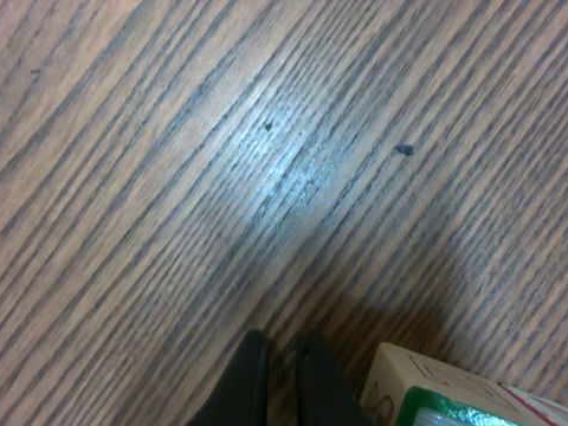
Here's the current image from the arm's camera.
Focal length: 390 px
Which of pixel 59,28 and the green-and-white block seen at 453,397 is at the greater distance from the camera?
That's pixel 59,28.
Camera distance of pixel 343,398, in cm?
Around 6.2 cm.
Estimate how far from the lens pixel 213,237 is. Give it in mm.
The depth is 103 mm.
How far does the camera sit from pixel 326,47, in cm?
I'd say 10.5 cm.
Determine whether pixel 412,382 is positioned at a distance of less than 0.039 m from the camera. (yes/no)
no
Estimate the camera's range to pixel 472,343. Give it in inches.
About 3.7 in from the camera.
